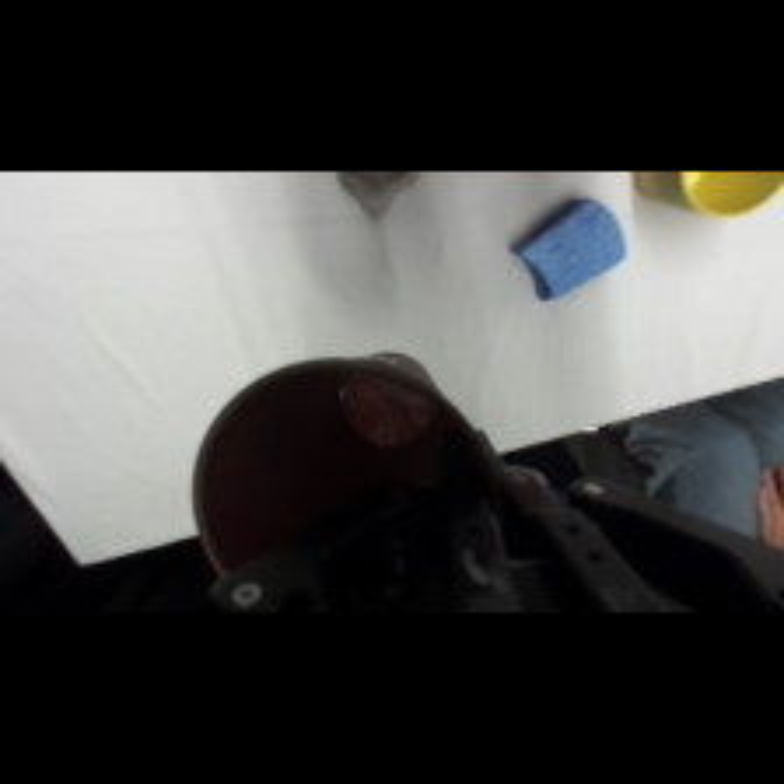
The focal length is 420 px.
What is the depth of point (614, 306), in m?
0.41
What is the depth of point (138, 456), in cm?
46.8
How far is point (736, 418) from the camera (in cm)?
68.7
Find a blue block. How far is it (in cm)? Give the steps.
Pixel: (582, 239)
Endpoints: (556, 219), (589, 277)
Apparent size = sqrt((589 - 556)**2 + (277 - 219)**2) = 67 px
Actual size ~ 5.6 cm
Distance from the camera = focal length * actual size / apparent size = 420 * 5.6 / 67 = 35.1 cm
